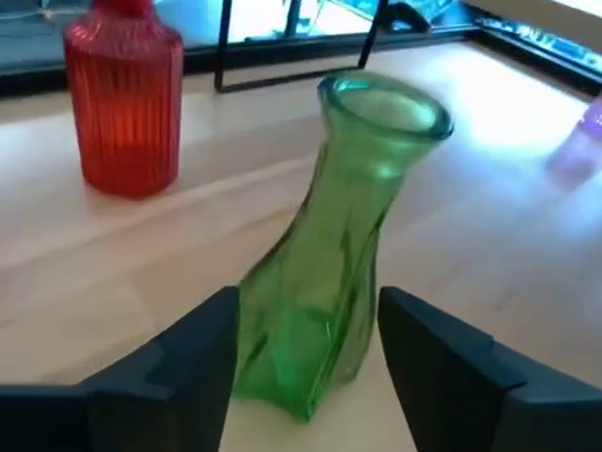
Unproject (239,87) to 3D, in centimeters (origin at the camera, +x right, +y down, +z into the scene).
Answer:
(-5.7, -12.9, 38.0)

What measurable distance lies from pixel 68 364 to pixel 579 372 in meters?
0.253

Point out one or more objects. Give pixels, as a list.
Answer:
- small green vase (335, 240)

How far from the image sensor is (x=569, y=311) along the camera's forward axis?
0.861ft

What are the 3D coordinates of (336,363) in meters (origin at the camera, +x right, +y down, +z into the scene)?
(0.013, 0.052, 0.156)

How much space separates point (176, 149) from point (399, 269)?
153 mm

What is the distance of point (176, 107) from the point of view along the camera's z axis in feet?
0.746

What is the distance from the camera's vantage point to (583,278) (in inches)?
11.41

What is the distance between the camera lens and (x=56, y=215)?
0.217m

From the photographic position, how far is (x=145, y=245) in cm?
21.8

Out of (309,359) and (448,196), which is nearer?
(309,359)

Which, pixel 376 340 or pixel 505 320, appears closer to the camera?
pixel 376 340

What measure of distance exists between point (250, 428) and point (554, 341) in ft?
0.592

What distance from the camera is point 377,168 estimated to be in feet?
0.345

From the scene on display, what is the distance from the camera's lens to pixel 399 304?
0.094 meters

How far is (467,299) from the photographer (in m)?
0.248

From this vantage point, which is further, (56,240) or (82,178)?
(82,178)

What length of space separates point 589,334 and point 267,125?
0.862 ft
